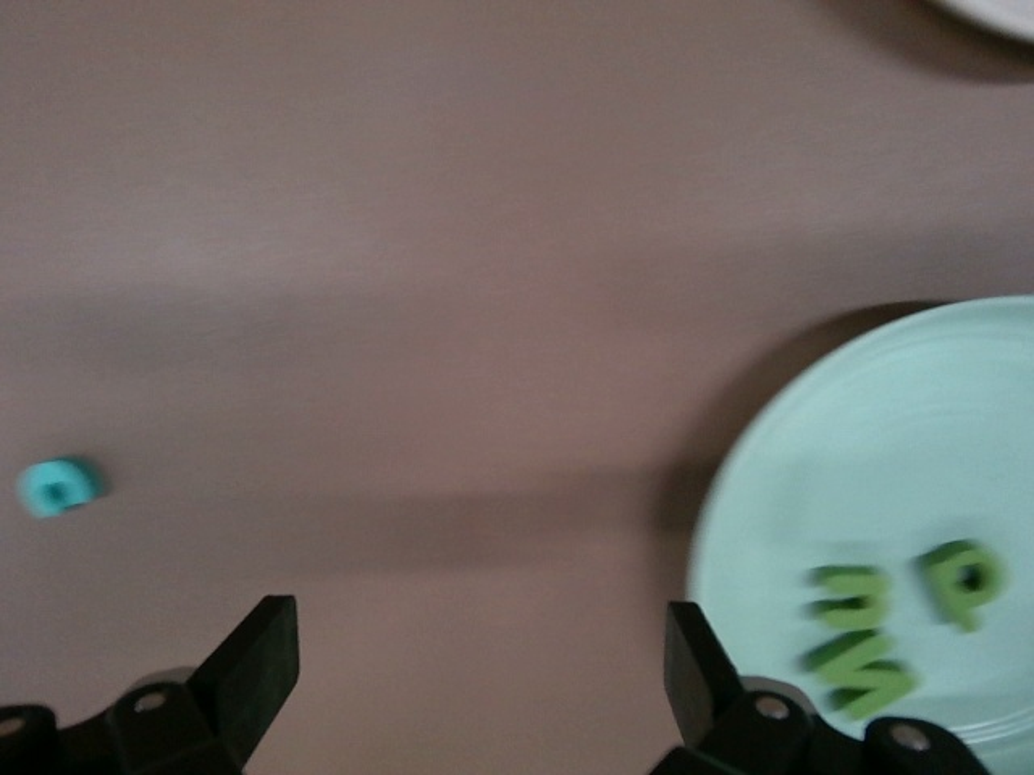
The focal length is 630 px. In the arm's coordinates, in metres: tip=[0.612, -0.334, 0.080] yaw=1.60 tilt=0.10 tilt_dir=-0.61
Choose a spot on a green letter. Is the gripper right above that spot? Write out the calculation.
Green letter: at (963, 572)
Where the gripper would land: (508, 517)
Offset right in the image ≈ 0.173 m
Offset up in the image ≈ -0.019 m
Image right, in the arm's axes = (cos(yaw), sin(yaw)) = (cos(1.60), sin(1.60)) = (-0.029, 1.000)
Image up, in the arm's axes = (-sin(yaw), cos(yaw)) = (-1.000, -0.029)
Move = offset right × image right + offset up × image up = 0.173 × (-0.029, 1.000) + (-0.019) × (-1.000, -0.029) = (0.014, 0.174) m
Goal = tip + move = (0.612, -0.334) + (0.014, 0.174) = (0.626, -0.160) m
Distance to move = √(0.014² + 0.174²) = 0.175 m
Lined up (within 0.02 m)? 0.175 ≥ 0.02, so no
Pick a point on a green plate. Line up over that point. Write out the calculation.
Green plate: at (892, 452)
Where the gripper would land: (508, 517)
Offset right in the image ≈ 0.142 m
Offset up in the image ≈ 0.028 m
Image right, in the arm's axes = (cos(yaw), sin(yaw)) = (cos(1.60), sin(1.60)) = (-0.029, 1.000)
Image up, in the arm's axes = (-sin(yaw), cos(yaw)) = (-1.000, -0.029)
Move = offset right × image right + offset up × image up = 0.142 × (-0.029, 1.000) + 0.028 × (-1.000, -0.029) = (-0.032, 0.141) m
Goal = tip + move = (0.612, -0.334) + (-0.032, 0.141) = (0.580, -0.193) m
Distance to move = √((-0.032)² + 0.141²) = 0.145 m
Lined up before moving (within 0.02 m)? 0.145 ≥ 0.02, so no
